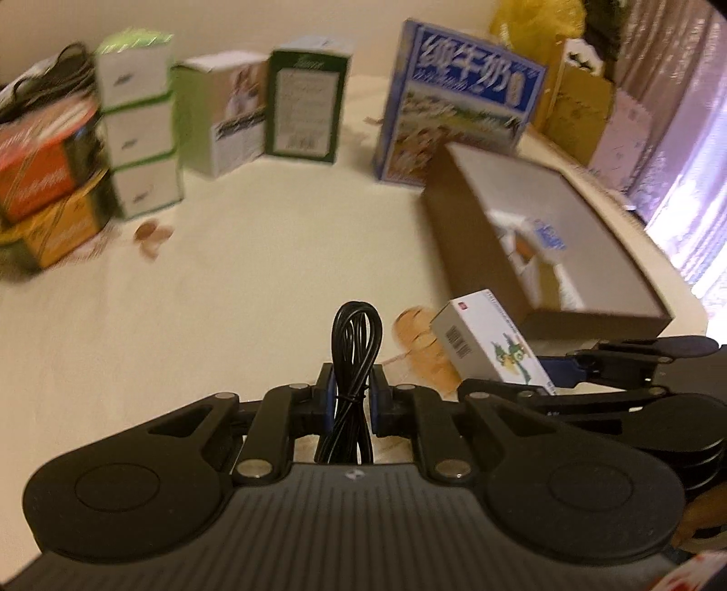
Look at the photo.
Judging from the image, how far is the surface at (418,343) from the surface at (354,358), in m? About 0.207 metres.
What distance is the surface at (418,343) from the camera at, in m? About 0.341 metres.
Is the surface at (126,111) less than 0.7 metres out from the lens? Yes.
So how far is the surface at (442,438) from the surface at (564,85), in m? About 1.414 metres.
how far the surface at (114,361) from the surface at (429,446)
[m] About 0.317 metres.
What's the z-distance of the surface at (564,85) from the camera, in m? About 0.932 metres.
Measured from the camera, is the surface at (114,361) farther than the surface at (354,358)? Yes.
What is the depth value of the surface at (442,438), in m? About 0.071 metres.
